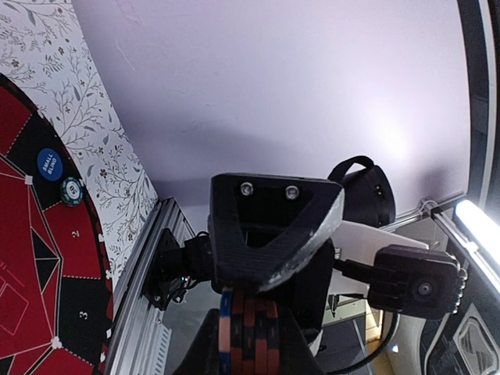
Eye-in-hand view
**Question:** Starting from the current fingertip position, how should the arm move in the gripper frame to reach the dark red-edged chip located at [271, 312]?
**Answer:** right: 0.7 centimeters, up: 2.0 centimeters and back: 1.2 centimeters

